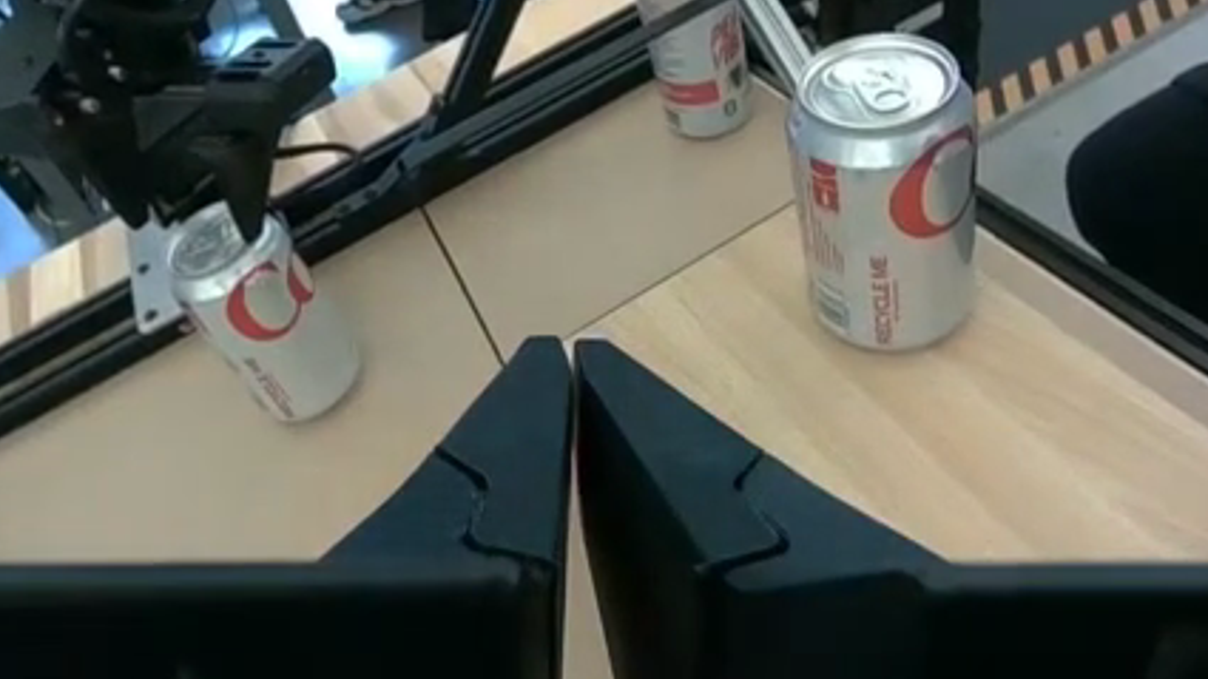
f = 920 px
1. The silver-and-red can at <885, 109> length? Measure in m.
Maybe 0.124 meters.
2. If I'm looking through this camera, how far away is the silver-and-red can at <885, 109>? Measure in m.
Around 0.313 meters.
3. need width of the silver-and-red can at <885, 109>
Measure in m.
Maybe 0.062 meters.
